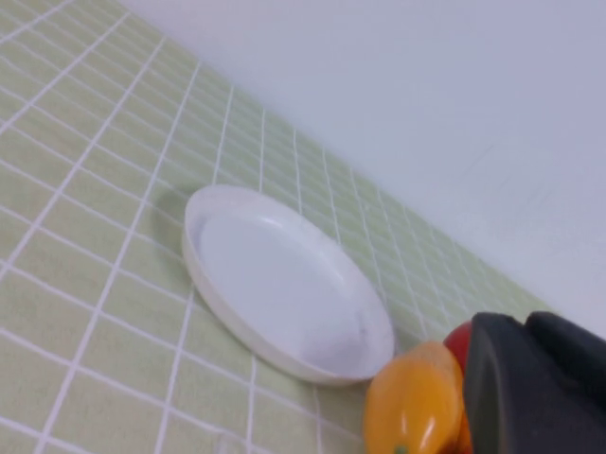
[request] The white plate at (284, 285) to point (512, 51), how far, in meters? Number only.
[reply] 0.499
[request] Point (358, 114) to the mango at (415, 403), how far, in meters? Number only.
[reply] 0.545
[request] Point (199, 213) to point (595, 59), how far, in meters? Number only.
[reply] 0.593
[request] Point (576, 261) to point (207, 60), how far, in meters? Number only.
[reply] 0.632
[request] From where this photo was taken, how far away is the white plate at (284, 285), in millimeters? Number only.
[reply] 433
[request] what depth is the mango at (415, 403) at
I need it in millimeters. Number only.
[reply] 314
